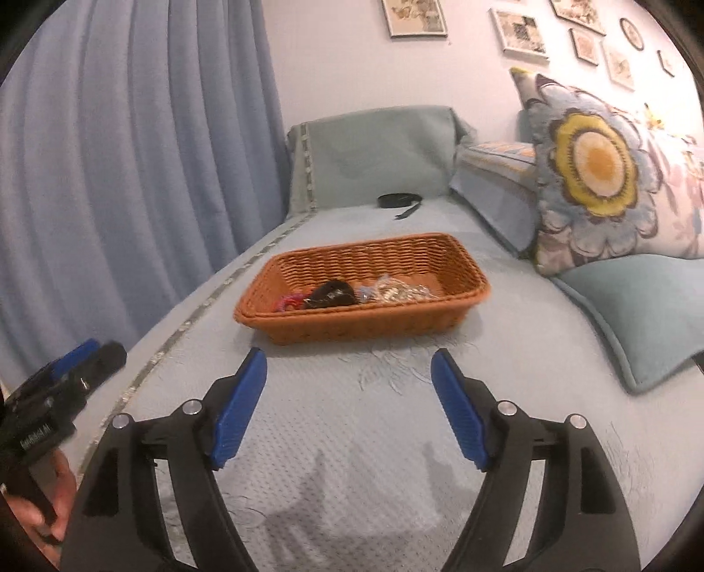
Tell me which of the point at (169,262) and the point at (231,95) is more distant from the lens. The point at (231,95).
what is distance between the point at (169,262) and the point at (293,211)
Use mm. 698 millimeters.
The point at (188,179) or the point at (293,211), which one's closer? The point at (188,179).
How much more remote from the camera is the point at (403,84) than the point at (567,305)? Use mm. 749 millimeters.
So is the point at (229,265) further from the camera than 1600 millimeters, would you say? No.
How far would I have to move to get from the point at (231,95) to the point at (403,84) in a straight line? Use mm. 833 millimeters.
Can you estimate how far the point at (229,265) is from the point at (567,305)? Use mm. 783 millimeters.
